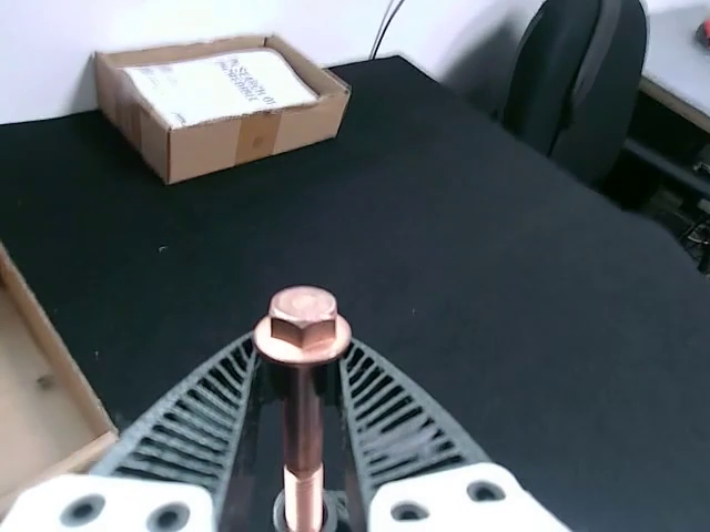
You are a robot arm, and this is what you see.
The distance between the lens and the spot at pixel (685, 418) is 38.3 centimetres.
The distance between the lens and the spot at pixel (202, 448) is 8.7 centimetres.
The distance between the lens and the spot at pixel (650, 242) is 55.8 centimetres.
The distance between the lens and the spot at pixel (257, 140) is 43.6 centimetres.
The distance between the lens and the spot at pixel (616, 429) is 35.6 centimetres.
